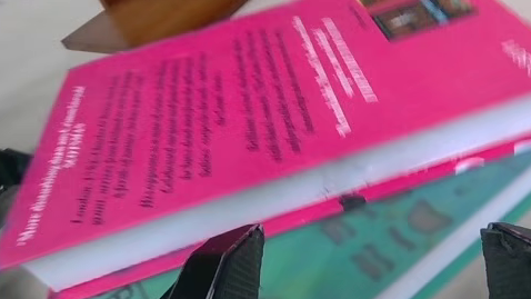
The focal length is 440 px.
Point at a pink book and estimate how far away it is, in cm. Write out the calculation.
Location: (261, 116)
Edge pixels: (18, 195), (528, 26)
Span in pixels = √((528 − 18)² + (195 − 26)²) = 537 px
True span ≈ 22.2 cm
Depth = focal length × true span / span in pixels = 440 × 22.2 / 537 = 18.2 cm
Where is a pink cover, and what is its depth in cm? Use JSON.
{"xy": [320, 210], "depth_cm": 17.0}
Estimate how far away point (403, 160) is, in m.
0.166
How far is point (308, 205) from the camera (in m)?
0.171
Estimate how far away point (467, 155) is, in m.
0.173
